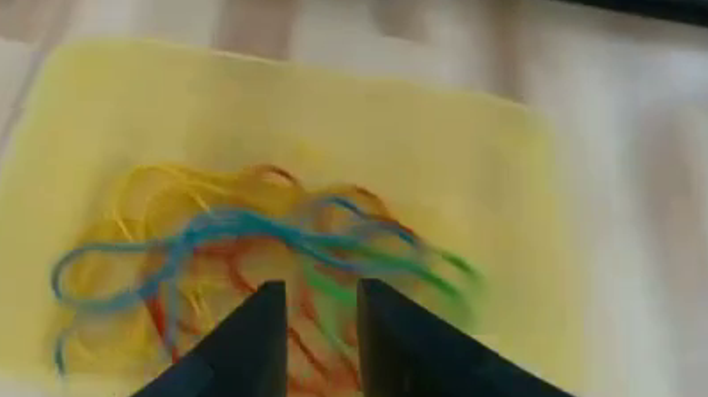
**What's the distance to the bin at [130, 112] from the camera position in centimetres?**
23.9

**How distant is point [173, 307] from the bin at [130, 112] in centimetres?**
8.7

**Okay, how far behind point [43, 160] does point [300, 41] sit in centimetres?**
8.0

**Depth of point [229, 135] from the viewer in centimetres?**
25.2

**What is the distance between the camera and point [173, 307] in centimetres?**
22.2

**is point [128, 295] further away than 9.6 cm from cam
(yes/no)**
yes

